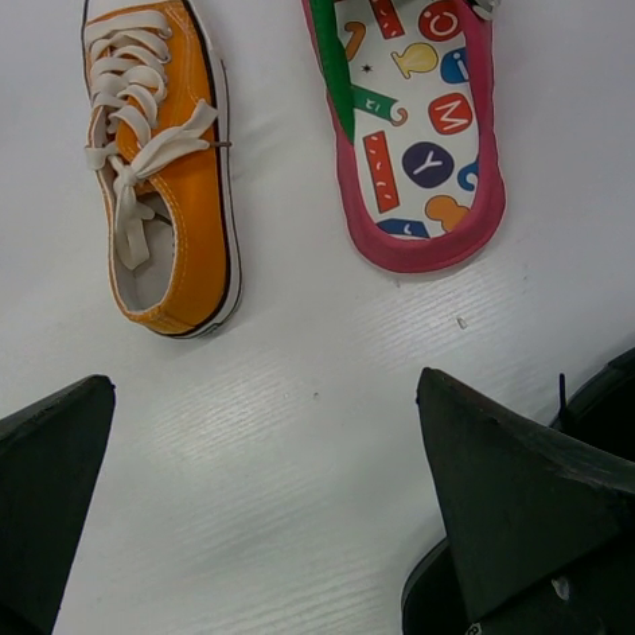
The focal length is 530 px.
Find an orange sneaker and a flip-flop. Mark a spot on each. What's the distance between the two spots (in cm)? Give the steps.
Orange sneaker: at (155, 77), depth ~ 29.6 cm
Flip-flop: at (404, 53), depth ~ 28.9 cm
Offset across the image ~ 13.8 cm
Depth offset = 29.6 - 28.9 = 0.7 cm
Distance = sqrt(offset across the image**2 + depth offset**2) = sqrt(13.8**2 + 0.7**2) = 13.8 cm
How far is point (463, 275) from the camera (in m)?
0.298
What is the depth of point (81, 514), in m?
0.126
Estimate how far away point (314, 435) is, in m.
0.305
